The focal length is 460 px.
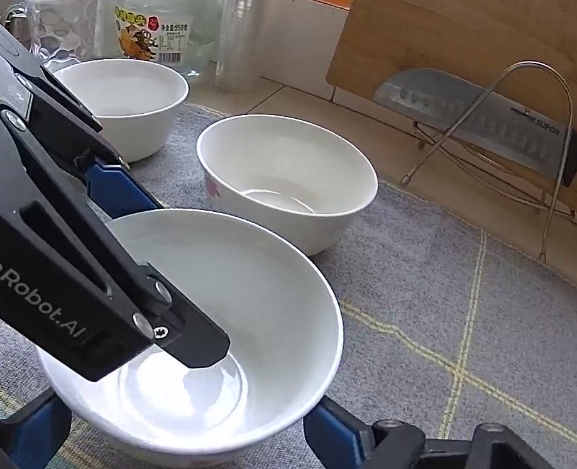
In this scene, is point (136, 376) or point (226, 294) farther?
point (226, 294)

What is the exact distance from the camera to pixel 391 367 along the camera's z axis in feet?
0.807

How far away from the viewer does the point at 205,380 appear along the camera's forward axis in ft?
0.529

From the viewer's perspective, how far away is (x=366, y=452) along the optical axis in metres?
0.097

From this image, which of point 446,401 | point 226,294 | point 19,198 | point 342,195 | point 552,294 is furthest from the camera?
point 552,294

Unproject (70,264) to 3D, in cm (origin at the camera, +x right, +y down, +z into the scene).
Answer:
(-4.2, 0.5, 8.4)

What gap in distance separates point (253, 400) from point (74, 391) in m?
0.068

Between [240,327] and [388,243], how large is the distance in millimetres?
178

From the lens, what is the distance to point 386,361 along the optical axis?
247mm

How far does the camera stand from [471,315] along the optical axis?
0.297 metres

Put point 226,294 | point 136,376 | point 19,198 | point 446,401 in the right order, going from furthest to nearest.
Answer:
point 446,401 > point 226,294 > point 136,376 > point 19,198

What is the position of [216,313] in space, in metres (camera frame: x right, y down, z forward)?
(-0.028, 0.031, 0.179)

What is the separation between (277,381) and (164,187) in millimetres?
193

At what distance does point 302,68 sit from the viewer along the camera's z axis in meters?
0.501

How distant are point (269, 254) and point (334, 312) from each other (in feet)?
0.124

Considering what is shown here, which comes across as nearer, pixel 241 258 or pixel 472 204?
pixel 241 258

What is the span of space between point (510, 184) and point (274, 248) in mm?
372

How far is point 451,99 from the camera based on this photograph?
364mm

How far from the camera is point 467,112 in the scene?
358 mm

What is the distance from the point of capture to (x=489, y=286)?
326mm

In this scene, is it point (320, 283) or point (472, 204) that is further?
point (472, 204)

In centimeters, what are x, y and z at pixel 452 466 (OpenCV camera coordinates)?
(3.9, 4.9, 9.0)

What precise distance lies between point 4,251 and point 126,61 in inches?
13.01
